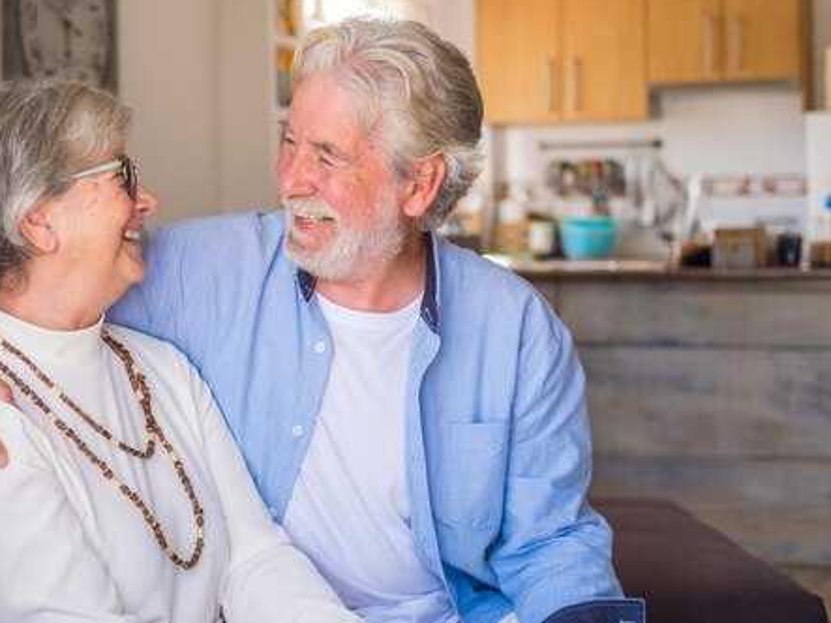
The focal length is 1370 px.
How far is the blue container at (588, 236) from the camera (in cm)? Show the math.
Opposite edges: (560, 238), (617, 238)
True span ≈ 29.1 cm
Span in pixels = 617 − 560 = 57 px
Depth = focal length × true span / span in pixels = 1370 × 29.1 / 57 = 699.4 cm
